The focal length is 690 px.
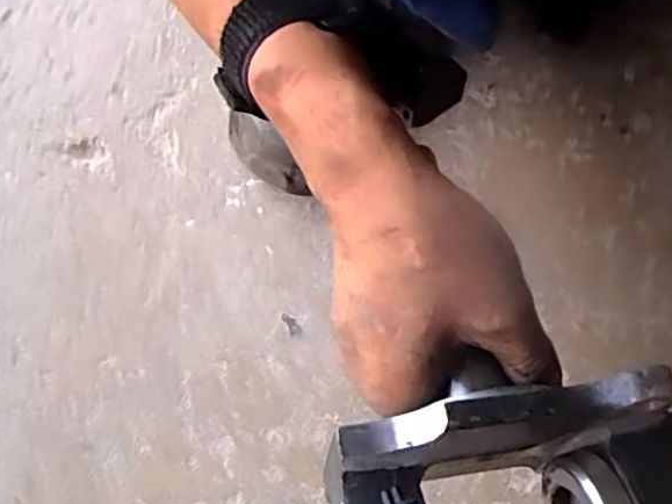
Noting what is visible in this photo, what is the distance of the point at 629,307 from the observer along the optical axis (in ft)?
1.472

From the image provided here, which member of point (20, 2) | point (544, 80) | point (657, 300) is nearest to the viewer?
point (657, 300)

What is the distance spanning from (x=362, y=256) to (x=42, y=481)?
306 millimetres

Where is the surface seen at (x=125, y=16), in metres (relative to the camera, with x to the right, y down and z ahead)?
(-0.158, -0.177, 0.542)

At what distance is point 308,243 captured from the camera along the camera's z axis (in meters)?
0.472

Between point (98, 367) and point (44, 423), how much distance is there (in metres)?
0.048

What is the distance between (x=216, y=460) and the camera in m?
0.437

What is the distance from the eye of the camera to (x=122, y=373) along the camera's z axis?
460mm

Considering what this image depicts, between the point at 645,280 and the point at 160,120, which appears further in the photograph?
the point at 160,120

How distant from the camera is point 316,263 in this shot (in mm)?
469

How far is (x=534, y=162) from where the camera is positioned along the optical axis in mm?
483

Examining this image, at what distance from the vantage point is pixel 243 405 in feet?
1.463

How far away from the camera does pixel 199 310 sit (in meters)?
0.471

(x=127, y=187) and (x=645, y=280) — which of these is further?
(x=127, y=187)

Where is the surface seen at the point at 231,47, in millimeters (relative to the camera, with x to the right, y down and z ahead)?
(-42, -83, 286)

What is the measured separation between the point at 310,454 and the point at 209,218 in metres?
0.177

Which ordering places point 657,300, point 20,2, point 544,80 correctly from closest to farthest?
1. point 657,300
2. point 544,80
3. point 20,2

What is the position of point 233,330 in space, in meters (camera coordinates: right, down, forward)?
(-0.068, 0.053, 0.463)

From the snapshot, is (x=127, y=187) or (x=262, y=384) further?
(x=127, y=187)

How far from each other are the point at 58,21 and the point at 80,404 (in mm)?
291

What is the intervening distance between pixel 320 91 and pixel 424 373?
0.113 meters

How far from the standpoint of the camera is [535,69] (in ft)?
1.638
